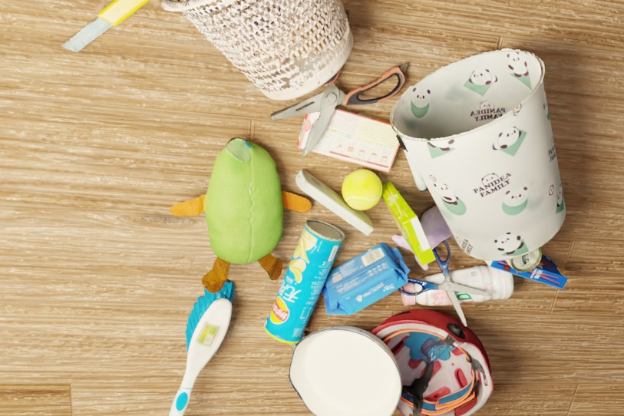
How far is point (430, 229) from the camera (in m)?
1.192
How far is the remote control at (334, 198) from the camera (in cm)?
114.4
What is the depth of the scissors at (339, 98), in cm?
106.0
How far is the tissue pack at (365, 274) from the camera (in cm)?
120.5
